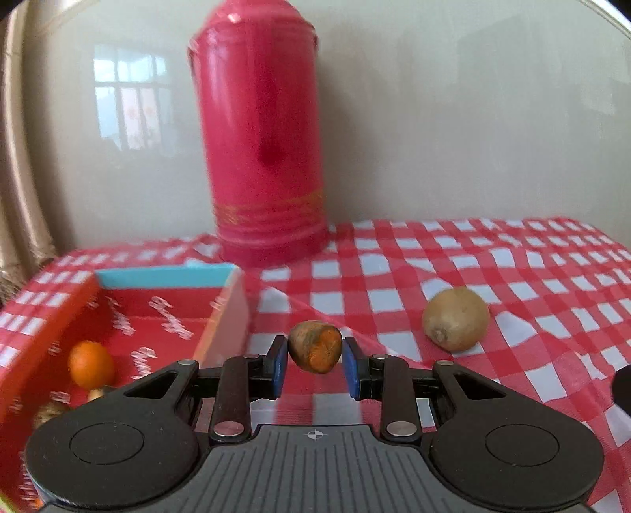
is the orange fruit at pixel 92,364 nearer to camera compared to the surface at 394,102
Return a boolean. true
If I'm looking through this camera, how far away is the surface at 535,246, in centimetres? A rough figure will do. ~35 centimetres
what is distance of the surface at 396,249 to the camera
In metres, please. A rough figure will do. ~0.36 metres
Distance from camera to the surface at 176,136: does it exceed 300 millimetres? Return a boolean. true
